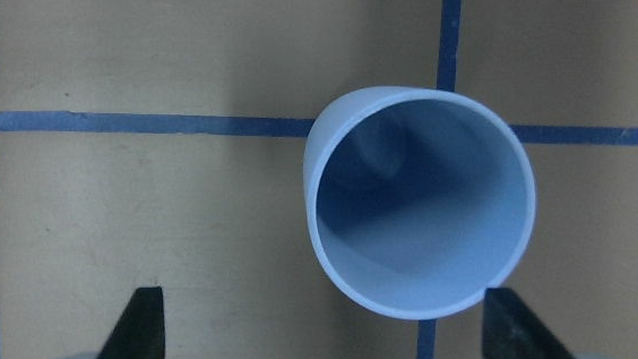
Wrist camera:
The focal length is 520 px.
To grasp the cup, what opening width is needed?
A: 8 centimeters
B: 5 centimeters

A

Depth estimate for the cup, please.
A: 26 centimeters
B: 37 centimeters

A

